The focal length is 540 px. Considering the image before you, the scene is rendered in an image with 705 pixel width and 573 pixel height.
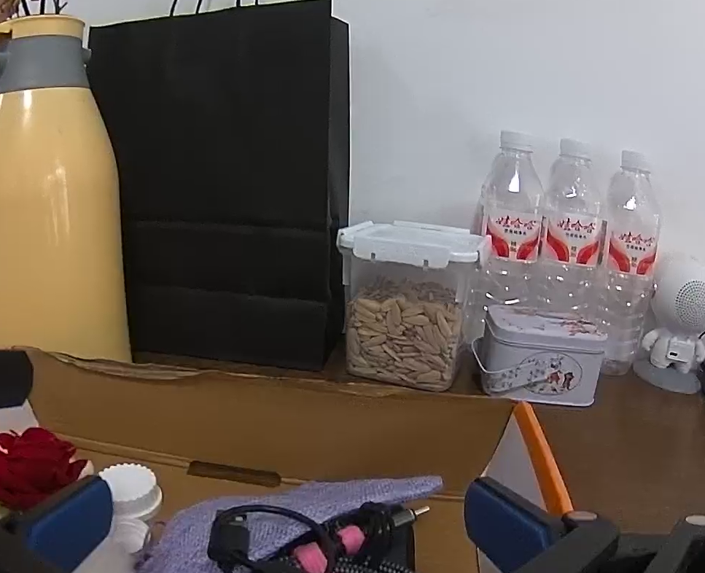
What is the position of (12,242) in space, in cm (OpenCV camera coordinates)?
(-25.1, -4.0, 35.0)

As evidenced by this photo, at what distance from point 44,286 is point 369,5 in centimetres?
41.9

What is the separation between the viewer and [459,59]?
1.715 ft

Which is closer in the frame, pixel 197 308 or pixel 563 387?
pixel 563 387

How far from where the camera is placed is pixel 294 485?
312mm

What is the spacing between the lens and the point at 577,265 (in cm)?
50.2

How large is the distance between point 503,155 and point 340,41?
0.194 metres

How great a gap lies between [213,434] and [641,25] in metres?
0.577

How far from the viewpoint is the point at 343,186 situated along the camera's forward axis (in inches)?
19.27

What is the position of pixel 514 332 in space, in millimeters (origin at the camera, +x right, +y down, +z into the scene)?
(137, 36, 443)

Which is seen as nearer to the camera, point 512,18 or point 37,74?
point 37,74

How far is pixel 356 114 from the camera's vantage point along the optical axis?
0.552 metres

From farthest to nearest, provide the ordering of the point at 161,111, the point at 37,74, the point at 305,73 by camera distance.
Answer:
the point at 161,111 > the point at 305,73 > the point at 37,74

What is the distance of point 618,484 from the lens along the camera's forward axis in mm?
333

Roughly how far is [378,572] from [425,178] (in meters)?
0.448

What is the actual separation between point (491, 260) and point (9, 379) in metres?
0.443

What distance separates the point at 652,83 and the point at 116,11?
61.0 cm

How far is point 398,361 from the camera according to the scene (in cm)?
46.2

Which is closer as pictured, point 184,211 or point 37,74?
point 37,74

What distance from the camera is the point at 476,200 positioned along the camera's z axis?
55.6 centimetres

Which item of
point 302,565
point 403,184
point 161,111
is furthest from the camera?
point 403,184

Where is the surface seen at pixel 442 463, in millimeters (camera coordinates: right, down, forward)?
(54, 101, 303)

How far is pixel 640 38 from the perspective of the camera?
48.5 centimetres
